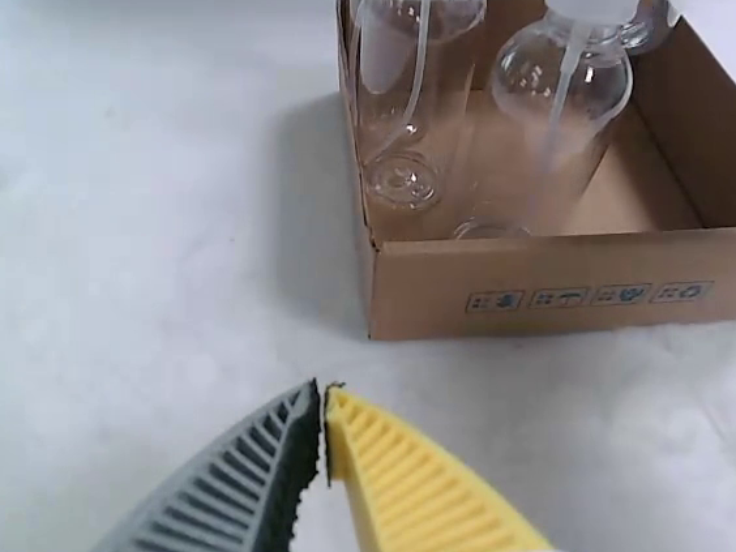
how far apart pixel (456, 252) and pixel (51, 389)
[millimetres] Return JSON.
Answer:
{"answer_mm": 148}
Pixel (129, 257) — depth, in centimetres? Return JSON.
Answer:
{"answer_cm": 24}
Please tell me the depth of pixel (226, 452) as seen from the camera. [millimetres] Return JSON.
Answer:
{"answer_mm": 103}
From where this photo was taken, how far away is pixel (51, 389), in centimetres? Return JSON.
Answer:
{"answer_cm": 21}
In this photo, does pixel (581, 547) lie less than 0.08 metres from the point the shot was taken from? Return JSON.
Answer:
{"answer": false}
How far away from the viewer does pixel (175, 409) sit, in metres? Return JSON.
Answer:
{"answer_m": 0.20}
